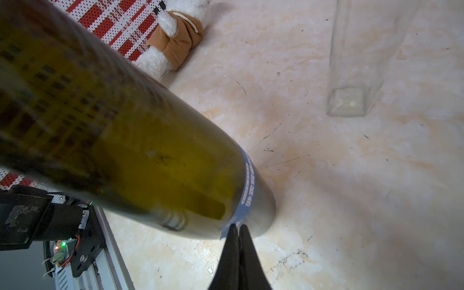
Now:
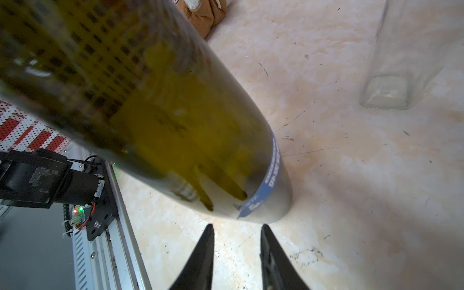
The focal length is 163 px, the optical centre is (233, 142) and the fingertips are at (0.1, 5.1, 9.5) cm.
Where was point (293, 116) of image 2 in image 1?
[271, 128]
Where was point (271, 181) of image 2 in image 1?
[247, 201]
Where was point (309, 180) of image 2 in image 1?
[290, 187]
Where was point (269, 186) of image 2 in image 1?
[246, 206]
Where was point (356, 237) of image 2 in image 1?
[334, 235]
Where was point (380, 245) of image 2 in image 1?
[354, 239]
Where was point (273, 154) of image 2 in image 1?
[247, 177]
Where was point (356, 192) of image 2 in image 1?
[330, 193]
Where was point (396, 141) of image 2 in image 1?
[359, 144]
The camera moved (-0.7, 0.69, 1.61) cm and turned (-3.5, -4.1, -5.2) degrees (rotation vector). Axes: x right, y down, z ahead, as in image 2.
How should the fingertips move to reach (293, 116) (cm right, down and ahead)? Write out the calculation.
Match in image 1: (271, 128)
Lens distortion: small
With the camera's turn undone = (271, 128) rotated by (3.5, 4.1, 5.2) degrees = (285, 122)
Shift in x = 285 - 293 = -8 px, too small to triangulate
Depth: about 25.7 cm
Right of the camera: about 9.5 cm
Down from the camera: about -3.9 cm
Offset = (right, down, depth) - fingertips = (9.5, -3.9, 25.7) - (0.1, 5.1, 9.5) = (9.4, -9.0, 16.2) cm
Between the fingers? no
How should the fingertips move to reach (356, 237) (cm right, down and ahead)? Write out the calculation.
Match in image 1: (334, 235)
Lens distortion: small, but non-square pixels can throw off triangulation
Depth: about 17.2 cm
Right of the camera: about 13.0 cm
Down from the camera: about 9.4 cm
Offset = (right, down, depth) - fingertips = (13.0, 9.4, 17.2) - (0.1, 5.1, 9.5) = (12.9, 4.3, 7.7) cm
Between the fingers? no
